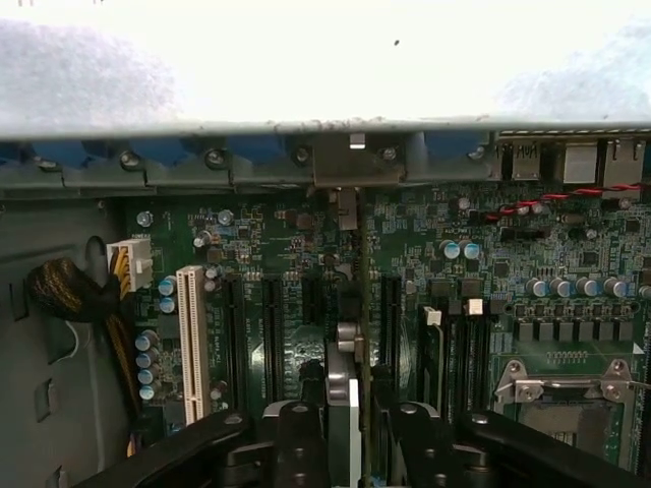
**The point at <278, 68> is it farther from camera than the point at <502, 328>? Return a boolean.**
false

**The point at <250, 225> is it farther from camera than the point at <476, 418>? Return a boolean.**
true

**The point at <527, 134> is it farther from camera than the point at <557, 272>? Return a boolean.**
false

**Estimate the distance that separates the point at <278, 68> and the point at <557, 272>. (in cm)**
20.4

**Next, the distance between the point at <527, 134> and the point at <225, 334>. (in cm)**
17.0

